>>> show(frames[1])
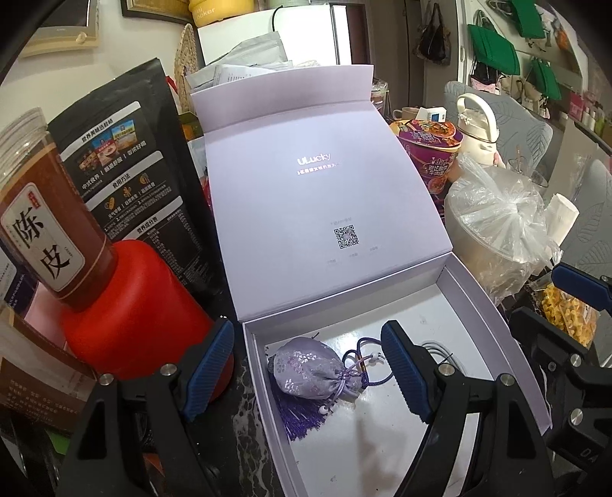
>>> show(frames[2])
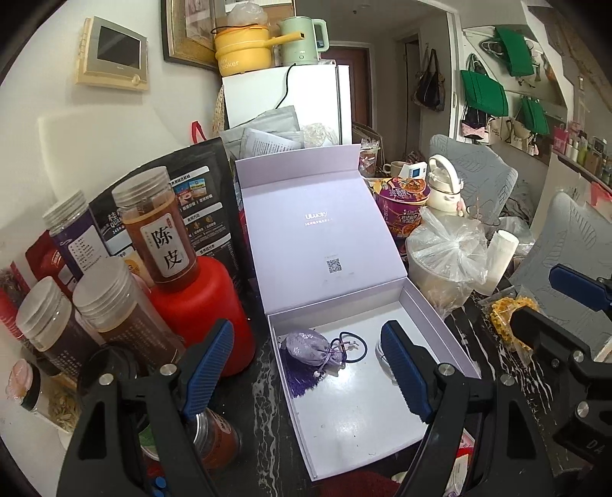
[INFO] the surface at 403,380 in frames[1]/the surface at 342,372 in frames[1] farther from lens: the surface at 342,372 in frames[1]
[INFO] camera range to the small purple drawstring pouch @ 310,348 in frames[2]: 27.7 centimeters
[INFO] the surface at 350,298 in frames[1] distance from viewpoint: 20.9 centimeters
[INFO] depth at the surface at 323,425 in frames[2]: 23.5 centimeters
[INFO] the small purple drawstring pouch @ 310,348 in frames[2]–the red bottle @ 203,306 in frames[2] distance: 13.9 centimeters
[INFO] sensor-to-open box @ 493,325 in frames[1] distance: 16.6 centimeters
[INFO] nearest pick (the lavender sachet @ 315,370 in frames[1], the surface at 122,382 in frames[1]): the surface at 122,382 in frames[1]
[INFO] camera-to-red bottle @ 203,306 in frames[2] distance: 21.8 centimeters
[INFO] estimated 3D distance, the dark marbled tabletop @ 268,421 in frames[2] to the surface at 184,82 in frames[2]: 90.7 centimeters
